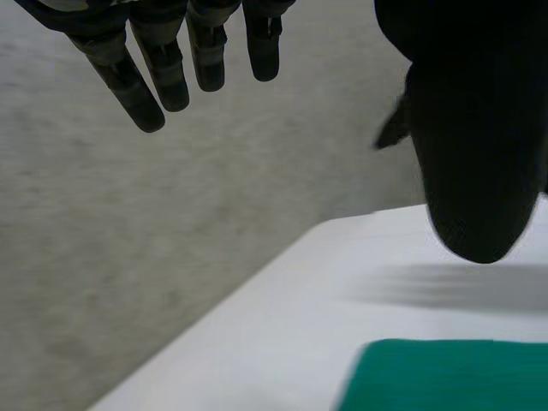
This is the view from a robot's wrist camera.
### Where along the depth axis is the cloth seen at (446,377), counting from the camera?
approximately 24.2 centimeters

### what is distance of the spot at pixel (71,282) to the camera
approximately 54.7 centimeters

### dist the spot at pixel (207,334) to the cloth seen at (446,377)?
approximately 43.7 centimeters

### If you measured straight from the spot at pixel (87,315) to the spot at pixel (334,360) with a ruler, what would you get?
approximately 41.9 centimeters

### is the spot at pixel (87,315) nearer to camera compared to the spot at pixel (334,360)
no

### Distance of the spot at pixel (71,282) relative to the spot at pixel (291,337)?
approximately 37.1 centimeters

